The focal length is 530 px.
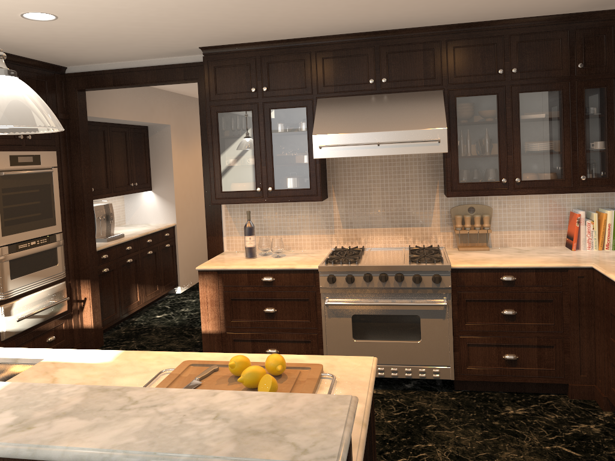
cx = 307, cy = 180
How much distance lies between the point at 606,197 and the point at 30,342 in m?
4.60

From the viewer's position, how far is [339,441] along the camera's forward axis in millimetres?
1126

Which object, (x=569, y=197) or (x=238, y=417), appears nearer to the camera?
(x=238, y=417)

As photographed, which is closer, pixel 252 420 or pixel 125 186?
pixel 252 420

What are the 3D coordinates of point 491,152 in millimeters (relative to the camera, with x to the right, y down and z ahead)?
(1332, -205, 3836)

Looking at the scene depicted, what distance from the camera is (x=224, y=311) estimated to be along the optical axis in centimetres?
396

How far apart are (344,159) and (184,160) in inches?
133

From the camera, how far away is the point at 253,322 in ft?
12.9

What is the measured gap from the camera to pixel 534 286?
11.6ft

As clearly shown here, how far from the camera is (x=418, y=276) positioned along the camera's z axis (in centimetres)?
360

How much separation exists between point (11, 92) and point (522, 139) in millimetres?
3334

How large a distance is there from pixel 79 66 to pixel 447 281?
3.62 metres

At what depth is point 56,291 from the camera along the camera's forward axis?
449cm

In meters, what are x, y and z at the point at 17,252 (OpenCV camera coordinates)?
(-2.22, 0.55, 4.05)

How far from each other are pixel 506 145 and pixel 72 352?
120 inches

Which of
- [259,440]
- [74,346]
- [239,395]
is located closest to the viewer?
[259,440]

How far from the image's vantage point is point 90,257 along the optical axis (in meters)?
4.86

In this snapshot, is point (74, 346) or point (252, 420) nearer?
point (252, 420)

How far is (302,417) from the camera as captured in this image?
1236 millimetres

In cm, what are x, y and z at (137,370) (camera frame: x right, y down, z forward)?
(-65, 73, 204)

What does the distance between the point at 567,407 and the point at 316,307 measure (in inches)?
68.8

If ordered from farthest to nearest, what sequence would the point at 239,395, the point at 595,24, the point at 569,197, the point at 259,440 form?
the point at 569,197 > the point at 595,24 > the point at 239,395 > the point at 259,440

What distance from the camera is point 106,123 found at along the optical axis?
5832 mm
